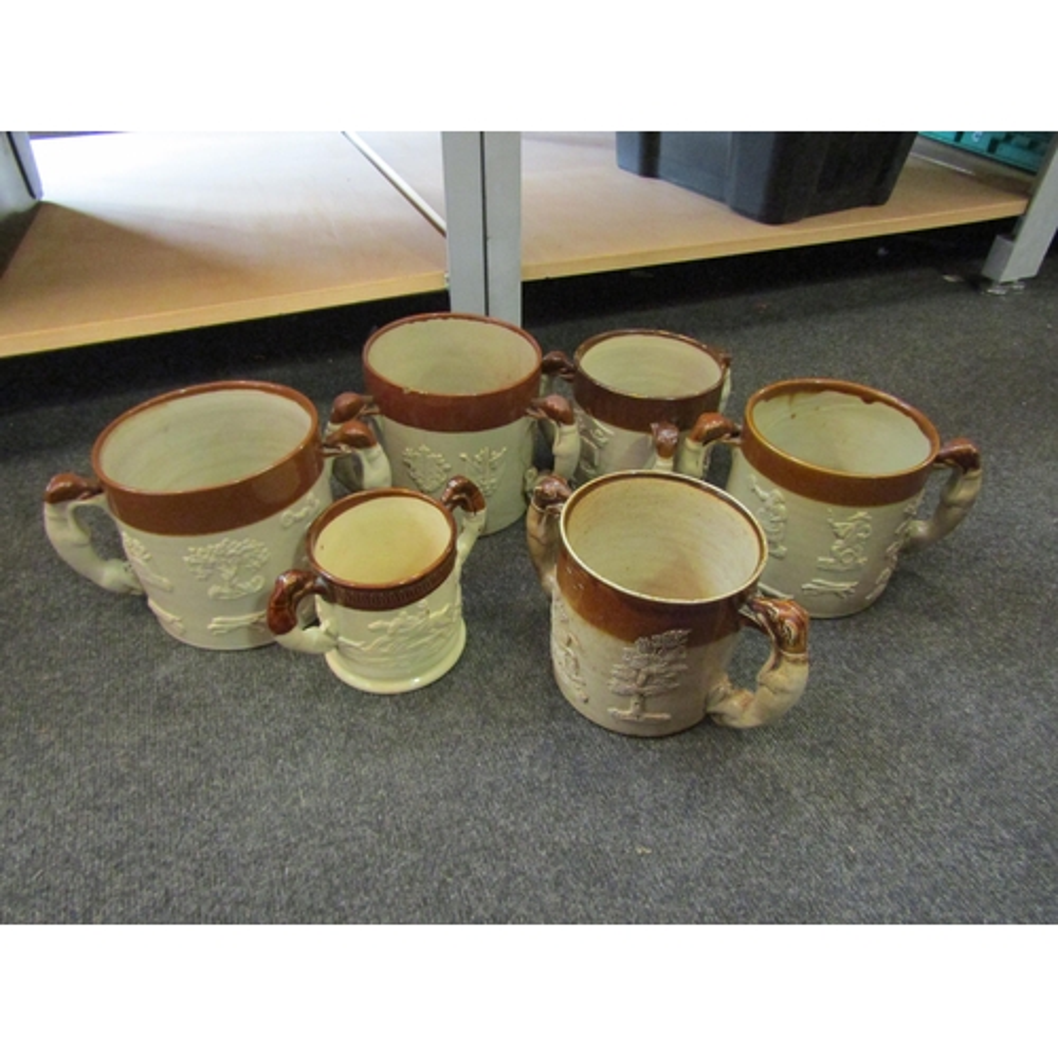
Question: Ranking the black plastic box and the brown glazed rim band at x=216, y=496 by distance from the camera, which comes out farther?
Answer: It would be the black plastic box.

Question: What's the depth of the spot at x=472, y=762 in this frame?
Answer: About 33.2 inches from the camera.

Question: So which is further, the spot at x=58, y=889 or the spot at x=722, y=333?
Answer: The spot at x=722, y=333.

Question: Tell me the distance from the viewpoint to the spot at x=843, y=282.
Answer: The depth is 61.5 inches.

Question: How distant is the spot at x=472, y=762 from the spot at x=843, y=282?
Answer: They're about 39.9 inches apart.

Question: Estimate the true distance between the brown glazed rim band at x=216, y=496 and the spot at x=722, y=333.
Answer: They're about 31.5 inches apart.

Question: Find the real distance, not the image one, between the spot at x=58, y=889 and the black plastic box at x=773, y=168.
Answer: About 41.2 inches apart.

